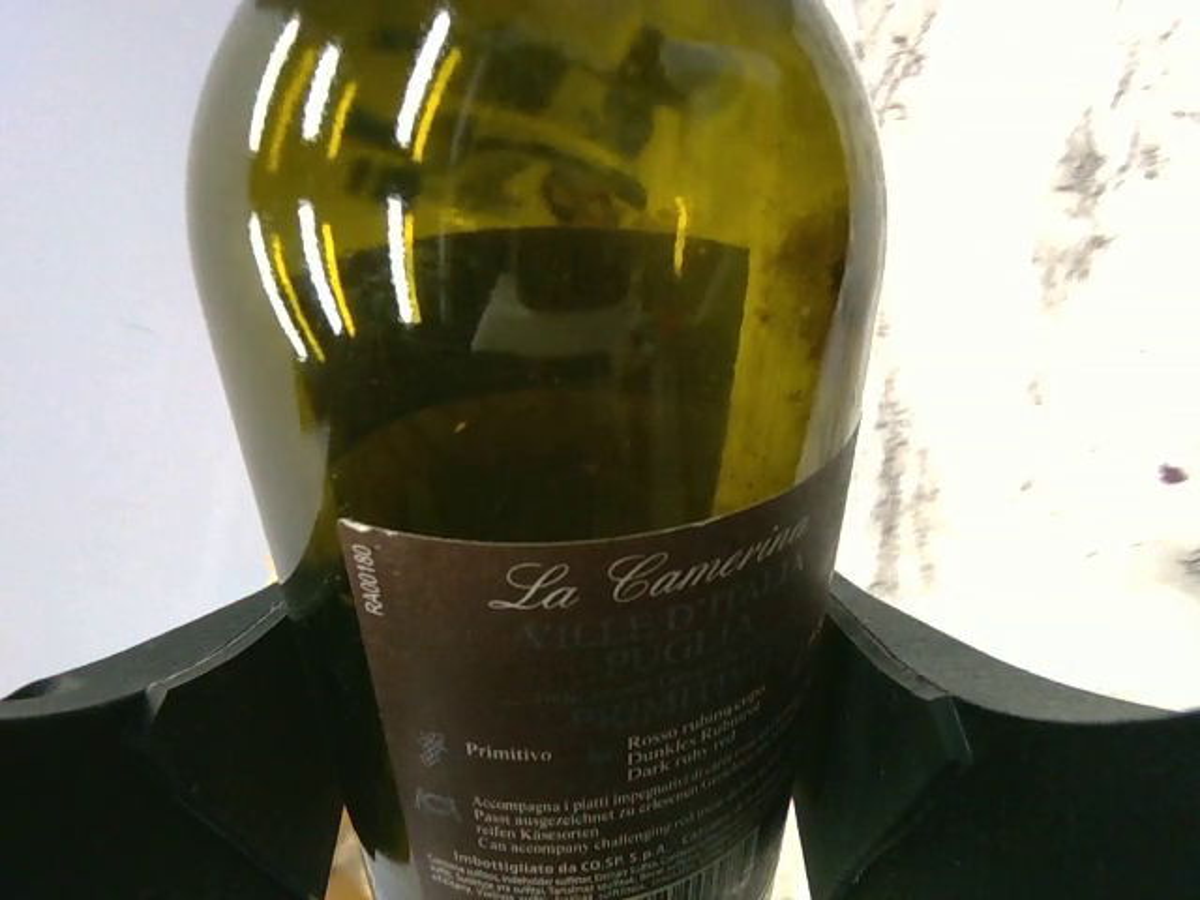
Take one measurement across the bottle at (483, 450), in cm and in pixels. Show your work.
Actual span ≈ 6.3 cm
Edges: (244, 450), (852, 450)
Span in pixels = 852 - 244 = 608 px
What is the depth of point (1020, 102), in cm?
35.1
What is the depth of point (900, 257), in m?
0.391
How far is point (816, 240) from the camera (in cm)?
6.6
